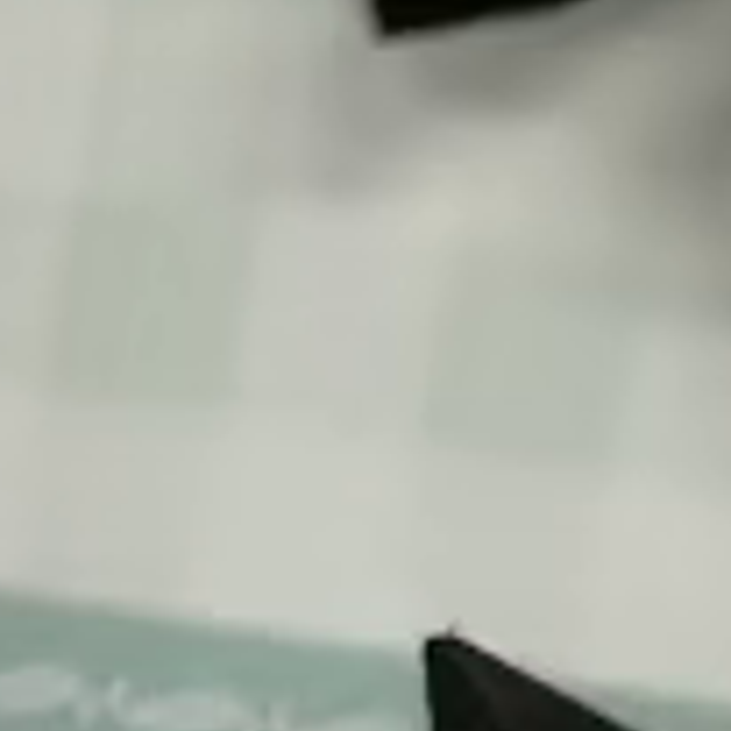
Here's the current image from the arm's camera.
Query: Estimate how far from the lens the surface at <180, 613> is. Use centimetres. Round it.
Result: That's 35 centimetres.
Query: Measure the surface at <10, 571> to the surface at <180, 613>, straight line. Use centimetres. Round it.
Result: Straight line: 4 centimetres.
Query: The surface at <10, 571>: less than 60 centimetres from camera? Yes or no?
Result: Yes.
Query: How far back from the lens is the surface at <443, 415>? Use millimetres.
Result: Roughly 343 millimetres.
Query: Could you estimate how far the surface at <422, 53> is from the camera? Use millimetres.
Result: Looks like 337 millimetres.
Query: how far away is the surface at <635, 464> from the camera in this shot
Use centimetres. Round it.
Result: The camera is 34 centimetres from the surface at <635, 464>.
